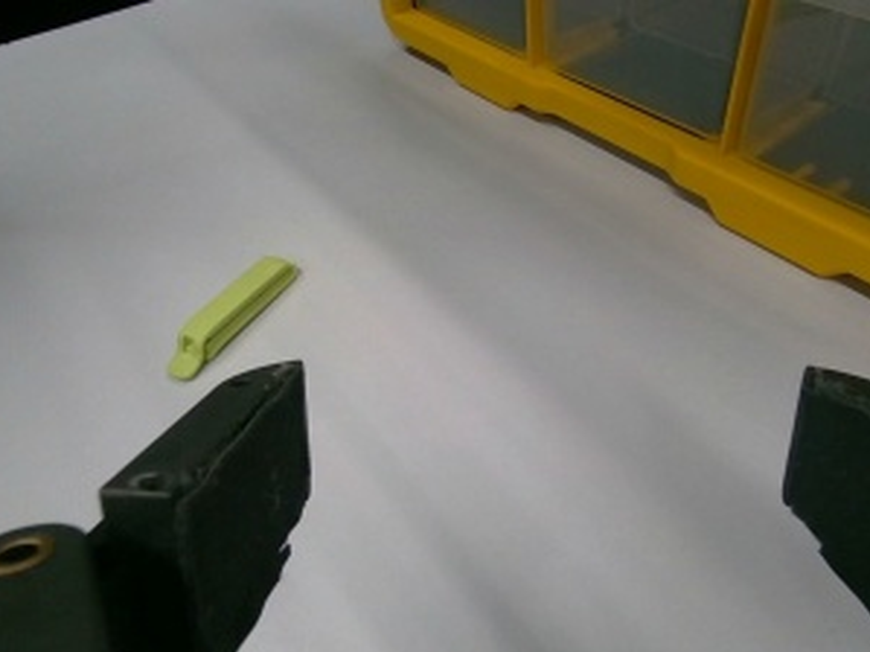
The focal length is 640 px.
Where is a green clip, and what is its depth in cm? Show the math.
Pixel: (213, 327)
Endpoints: (169, 369), (283, 260)
Apparent size = sqrt((283 - 169)^2 + (369 - 260)^2) = 158 px
Physical size: about 6.2 cm
Depth = focal length * physical size / apparent size = 640 * 6.2 / 158 = 25.1 cm
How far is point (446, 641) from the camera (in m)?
0.168
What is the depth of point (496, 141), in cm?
32.9
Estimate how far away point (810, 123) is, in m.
0.228
